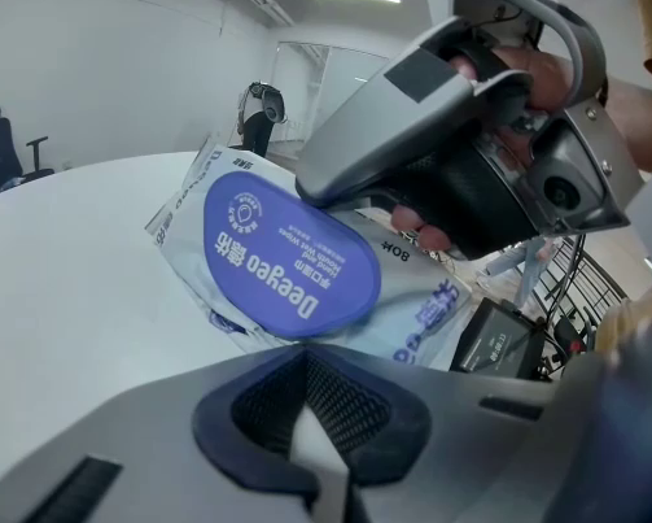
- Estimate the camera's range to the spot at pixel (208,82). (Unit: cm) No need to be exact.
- 194 cm
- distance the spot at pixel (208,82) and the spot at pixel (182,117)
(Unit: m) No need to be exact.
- 0.72 m
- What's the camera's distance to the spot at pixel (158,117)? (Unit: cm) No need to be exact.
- 157 cm
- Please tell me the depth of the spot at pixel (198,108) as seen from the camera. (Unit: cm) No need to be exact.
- 208 cm
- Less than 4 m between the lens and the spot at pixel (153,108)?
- Yes
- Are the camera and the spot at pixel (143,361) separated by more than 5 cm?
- Yes
